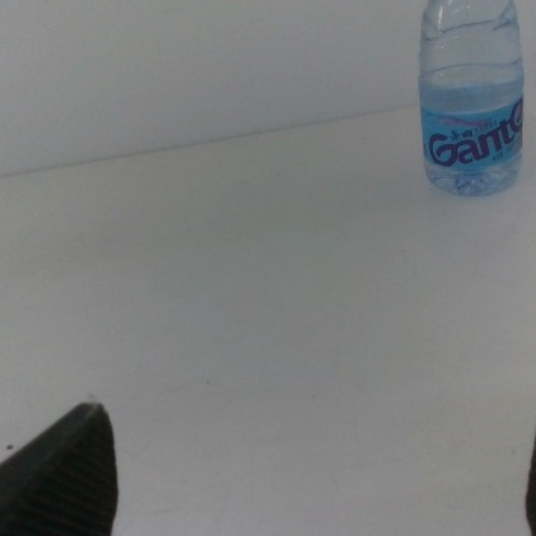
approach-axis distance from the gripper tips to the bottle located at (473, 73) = 13.2 in.
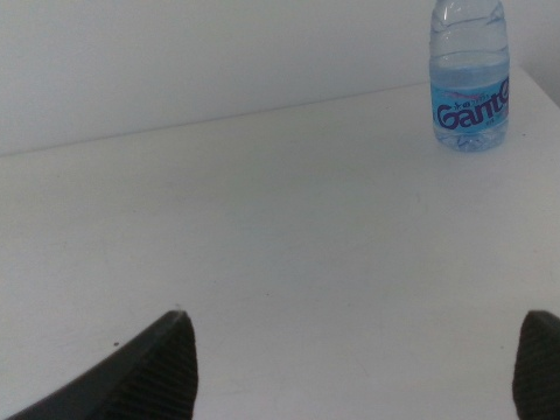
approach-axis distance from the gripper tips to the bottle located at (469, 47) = 13.2 in.
